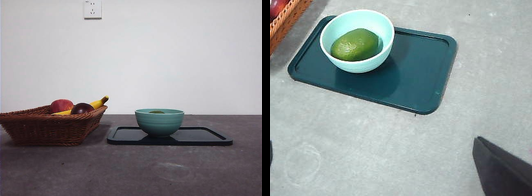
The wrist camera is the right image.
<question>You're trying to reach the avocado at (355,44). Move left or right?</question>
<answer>Left</answer>
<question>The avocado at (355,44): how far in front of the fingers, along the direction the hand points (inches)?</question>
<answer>13.5 in</answer>
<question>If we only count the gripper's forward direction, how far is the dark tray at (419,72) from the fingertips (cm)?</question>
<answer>34.1 cm</answer>
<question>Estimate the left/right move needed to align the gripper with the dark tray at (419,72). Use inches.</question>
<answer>3.0 in right</answer>
